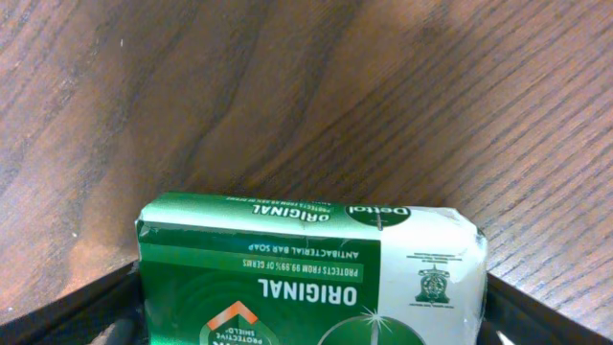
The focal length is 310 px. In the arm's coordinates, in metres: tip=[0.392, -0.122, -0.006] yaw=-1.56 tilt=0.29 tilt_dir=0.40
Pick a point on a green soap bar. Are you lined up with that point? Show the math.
Green soap bar: at (271, 272)
Going straight down, the gripper lands at: (302, 285)
Gap right in the picture ≈ -0.005 m
Gap up in the picture ≈ 0.014 m
Picture right, in the arm's axes = (cos(yaw), sin(yaw)) = (cos(-1.56), sin(-1.56)) = (0.011, -1.000)
Picture up, in the arm's axes = (-sin(yaw), cos(yaw)) = (1.000, 0.011)
Move = gap right × picture right + gap up × picture up = -0.005 × (0.011, -1.000) + 0.014 × (1.000, 0.011) = (0.014, 0.005) m
New position = tip + move = (0.392, -0.122) + (0.014, 0.005) = (0.406, -0.117) m
Length of the move = √(0.014² + 0.005²) = 0.015 m
Lined up (within 0.02 m)? 0.015 < 0.02, so yes
